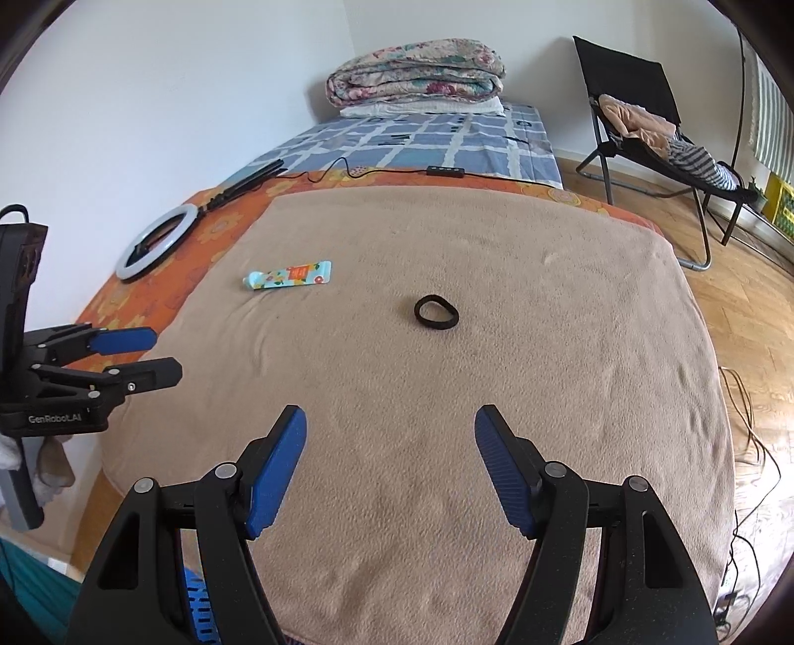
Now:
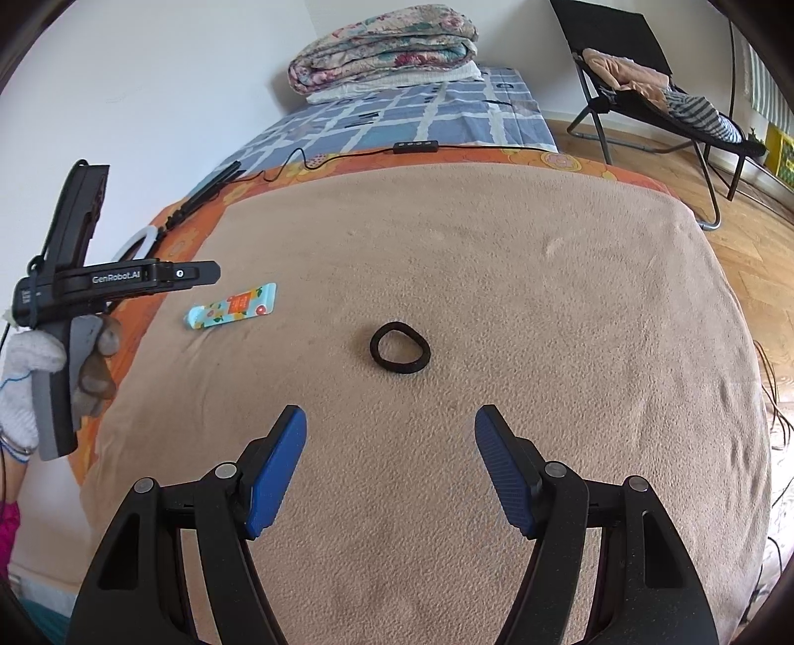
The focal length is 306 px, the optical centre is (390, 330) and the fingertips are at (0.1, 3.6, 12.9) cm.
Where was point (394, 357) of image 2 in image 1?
[432, 317]
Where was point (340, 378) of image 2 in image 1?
[388, 331]
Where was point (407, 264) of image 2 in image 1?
[440, 258]
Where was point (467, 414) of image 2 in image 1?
[484, 359]
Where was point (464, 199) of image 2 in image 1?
[484, 217]
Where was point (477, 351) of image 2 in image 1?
[491, 320]
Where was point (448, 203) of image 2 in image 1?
[472, 219]
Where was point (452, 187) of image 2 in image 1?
[475, 207]
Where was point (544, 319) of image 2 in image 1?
[540, 305]
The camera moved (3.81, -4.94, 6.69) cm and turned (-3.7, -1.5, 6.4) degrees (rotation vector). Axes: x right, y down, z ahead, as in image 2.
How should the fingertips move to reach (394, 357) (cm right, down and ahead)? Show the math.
Match in image 1: (432, 317)
Lens distortion: small
Corrected for the turn = (432, 317) rotated by (3.7, 1.5, -6.4) degrees = (438, 292)
Parallax in y = 292 - 357 = -65 px
Pixels from centre = 292 - 330 = -38 px
Depth = (focal length * move down - pixels from centre * move ahead) / parallax = (306 * (-4.94) - (-38) * 6.69) / (-65) = (-1511.64 - (-254.22)) / (-65) = -1257.42 / (-65) = 19.3 cm
Right of the camera = (x - centre x) * depth / focal length = (394 - 390) * 19.3 / 306 = 0.3 cm
Down from the camera = (y - centre y) * depth / focal length = (357 - 330) * 19.3 / 306 = 1.7 cm
Offset = (right, down, depth) - fingertips = (0.3, 1.7, 19.3) - (0.1, 3.6, 12.9) = (0.2, -1.9, 6.4) cm
Would the fingertips close on that exact spot? no
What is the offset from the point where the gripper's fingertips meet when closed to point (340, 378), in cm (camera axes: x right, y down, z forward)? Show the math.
Match in image 1: (388, 331)
Lens distortion: small
Corrected for the turn = (388, 331) rotated by (3.7, 1.5, -6.4) degrees = (395, 311)
Parallax in y = 311 - 378 = -67 px
Pixels from centre = 311 - 330 = -19 px
Depth = (focal length * move down - pixels from centre * move ahead) / parallax = (306 * (-4.94) - (-19) * 6.69) / (-67) = (-1511.64 - (-127.11)) / (-67) = -1384.53 / (-67) = 20.7 cm
Right of the camera = (x - centre x) * depth / focal length = (340 - 390) * 20.7 / 306 = -3.4 cm
Down from the camera = (y - centre y) * depth / focal length = (378 - 330) * 20.7 / 306 = 3.2 cm
Offset = (right, down, depth) - fingertips = (-3.4, 3.2, 20.7) - (0.1, 3.6, 12.9) = (-3.5, -0.4, 7.8) cm
Would the fingertips close on that exact spot? no
